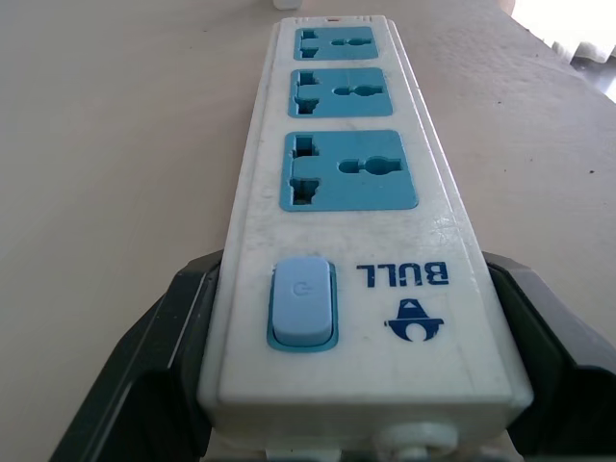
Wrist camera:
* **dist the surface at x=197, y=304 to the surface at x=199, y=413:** 0.7 inches
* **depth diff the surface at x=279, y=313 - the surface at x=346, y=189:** -1.0 inches
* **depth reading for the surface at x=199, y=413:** 2.5 inches
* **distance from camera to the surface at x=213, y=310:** 2.9 inches
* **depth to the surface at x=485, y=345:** 2.6 inches
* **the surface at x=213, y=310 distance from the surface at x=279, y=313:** 0.6 inches
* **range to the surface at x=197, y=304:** 2.8 inches
